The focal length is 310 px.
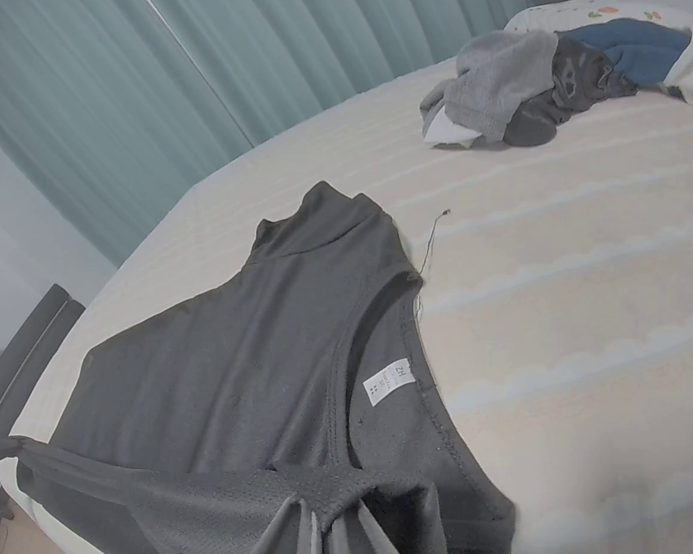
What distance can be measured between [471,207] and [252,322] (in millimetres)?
238

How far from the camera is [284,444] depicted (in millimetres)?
171

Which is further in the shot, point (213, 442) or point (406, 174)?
point (406, 174)

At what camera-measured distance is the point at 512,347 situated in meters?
0.168

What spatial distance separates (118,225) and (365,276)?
8.114 ft

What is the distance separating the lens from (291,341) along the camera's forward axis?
0.249 metres

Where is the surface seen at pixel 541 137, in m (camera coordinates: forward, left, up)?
(0.317, -0.223, 0.165)

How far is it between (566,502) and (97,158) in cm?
245.4

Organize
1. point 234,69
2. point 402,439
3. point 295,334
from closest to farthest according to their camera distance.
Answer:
1. point 402,439
2. point 295,334
3. point 234,69

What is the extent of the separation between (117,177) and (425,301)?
2274 millimetres

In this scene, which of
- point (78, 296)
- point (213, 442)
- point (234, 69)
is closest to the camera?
point (213, 442)

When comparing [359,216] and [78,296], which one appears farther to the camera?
[78,296]

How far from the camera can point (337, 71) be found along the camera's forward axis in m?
1.344

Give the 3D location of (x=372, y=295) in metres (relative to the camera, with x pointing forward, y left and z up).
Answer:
(0.229, -0.020, -0.013)

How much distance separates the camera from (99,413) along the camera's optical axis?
0.987 feet

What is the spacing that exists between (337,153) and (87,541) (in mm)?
689

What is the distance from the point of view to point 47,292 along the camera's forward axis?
1.628 meters

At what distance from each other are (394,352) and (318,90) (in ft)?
5.075

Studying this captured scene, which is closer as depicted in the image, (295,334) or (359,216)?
(295,334)

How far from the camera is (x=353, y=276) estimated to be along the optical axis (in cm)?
27.3

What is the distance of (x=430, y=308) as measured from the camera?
0.711 feet

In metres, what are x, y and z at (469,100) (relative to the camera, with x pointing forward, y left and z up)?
(0.327, -0.141, 0.204)

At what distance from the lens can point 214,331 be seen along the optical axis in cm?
31.3
